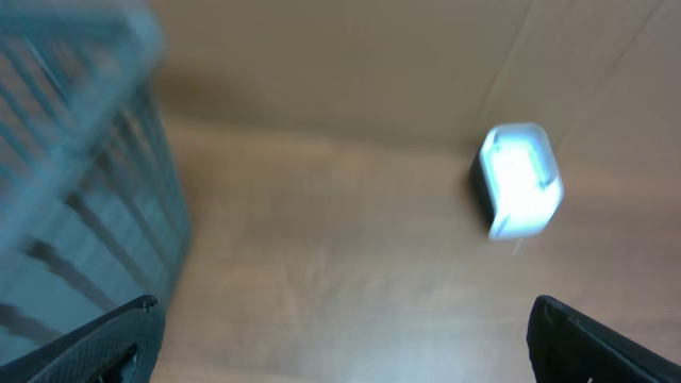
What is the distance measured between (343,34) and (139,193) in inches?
12.96

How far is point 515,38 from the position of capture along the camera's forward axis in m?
0.443

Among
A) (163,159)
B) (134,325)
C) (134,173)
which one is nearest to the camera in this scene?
(134,325)

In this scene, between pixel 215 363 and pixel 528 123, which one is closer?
pixel 215 363

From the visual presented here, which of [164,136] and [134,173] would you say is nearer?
[134,173]

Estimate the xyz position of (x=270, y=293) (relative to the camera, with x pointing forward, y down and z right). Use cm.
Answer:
(39.9, 11.6, -8.3)

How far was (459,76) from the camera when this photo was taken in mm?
499

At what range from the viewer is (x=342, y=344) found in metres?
0.370

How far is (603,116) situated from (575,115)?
1.61 inches

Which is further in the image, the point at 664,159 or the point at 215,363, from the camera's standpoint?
the point at 664,159

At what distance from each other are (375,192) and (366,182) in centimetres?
2.0

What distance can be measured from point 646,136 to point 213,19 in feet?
2.240

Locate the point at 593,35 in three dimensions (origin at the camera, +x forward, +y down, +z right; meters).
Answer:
(0.426, -0.196, 0.312)

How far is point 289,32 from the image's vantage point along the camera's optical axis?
48.3cm

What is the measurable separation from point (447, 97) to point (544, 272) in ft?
0.926

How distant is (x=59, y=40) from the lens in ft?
0.917

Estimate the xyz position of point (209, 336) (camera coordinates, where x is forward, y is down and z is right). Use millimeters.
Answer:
(369, 155, -143)

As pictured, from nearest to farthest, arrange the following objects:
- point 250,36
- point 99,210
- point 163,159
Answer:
point 99,210, point 163,159, point 250,36

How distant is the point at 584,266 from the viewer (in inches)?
17.05

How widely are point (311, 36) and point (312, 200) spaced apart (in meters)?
0.230

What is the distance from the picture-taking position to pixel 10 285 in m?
0.180

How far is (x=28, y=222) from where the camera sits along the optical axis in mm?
185

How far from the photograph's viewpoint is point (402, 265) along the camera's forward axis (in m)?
0.425
